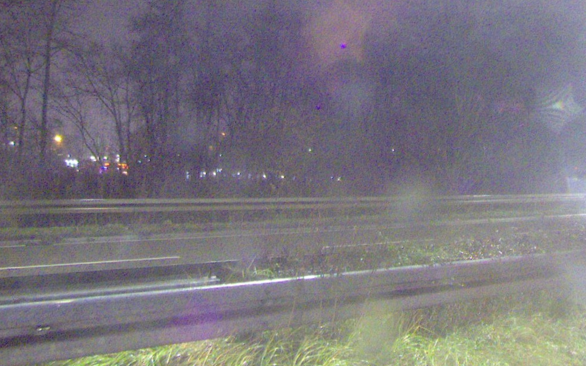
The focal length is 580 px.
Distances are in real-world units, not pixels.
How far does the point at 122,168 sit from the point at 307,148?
733cm

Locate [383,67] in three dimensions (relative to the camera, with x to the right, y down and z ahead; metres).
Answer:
(8.33, -10.24, 53.28)

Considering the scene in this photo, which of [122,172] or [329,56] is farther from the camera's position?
[329,56]

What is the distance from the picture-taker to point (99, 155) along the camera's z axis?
1661 centimetres

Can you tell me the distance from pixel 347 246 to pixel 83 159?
45.3ft

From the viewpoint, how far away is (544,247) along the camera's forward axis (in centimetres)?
493

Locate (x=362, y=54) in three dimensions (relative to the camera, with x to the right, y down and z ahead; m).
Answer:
(6.82, -12.22, 57.23)

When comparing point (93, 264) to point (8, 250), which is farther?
point (8, 250)

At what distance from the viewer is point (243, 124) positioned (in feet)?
77.9

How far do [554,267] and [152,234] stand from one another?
986 cm

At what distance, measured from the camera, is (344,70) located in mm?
51250

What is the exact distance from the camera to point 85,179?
18.1 meters

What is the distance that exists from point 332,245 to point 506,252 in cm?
146

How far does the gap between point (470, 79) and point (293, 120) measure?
7919 millimetres

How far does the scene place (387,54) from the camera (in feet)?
181

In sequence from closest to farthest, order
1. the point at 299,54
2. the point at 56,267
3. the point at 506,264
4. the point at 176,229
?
1. the point at 506,264
2. the point at 56,267
3. the point at 176,229
4. the point at 299,54

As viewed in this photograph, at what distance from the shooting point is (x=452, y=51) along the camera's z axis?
2298 centimetres

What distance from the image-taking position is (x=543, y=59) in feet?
82.9

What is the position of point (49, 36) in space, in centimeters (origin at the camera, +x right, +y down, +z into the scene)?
(-1730, -999, 4103)

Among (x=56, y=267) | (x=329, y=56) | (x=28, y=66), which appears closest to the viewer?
(x=56, y=267)

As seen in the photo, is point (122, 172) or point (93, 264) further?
point (122, 172)

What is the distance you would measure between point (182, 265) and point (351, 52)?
51403mm

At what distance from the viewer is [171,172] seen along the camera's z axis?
1797 centimetres
